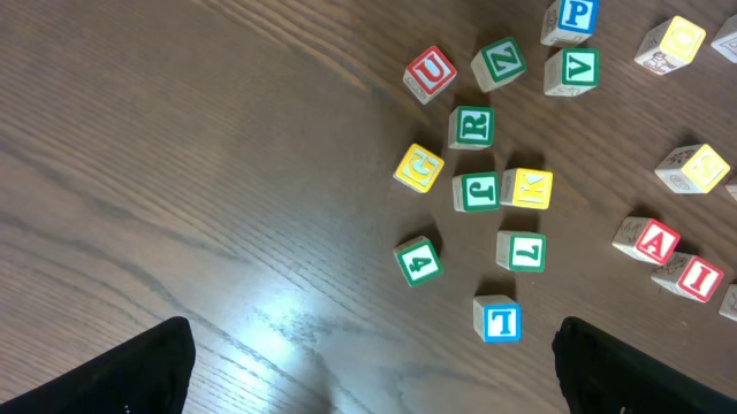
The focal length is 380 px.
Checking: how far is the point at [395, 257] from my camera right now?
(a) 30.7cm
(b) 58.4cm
(a)
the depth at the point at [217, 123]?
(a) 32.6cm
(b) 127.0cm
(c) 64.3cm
(a)
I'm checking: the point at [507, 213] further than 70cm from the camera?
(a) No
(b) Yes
(a)
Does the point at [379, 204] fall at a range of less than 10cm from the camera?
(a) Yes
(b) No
(b)
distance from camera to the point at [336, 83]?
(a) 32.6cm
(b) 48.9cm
(a)
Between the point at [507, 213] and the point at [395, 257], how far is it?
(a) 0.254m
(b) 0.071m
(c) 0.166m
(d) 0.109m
(d)
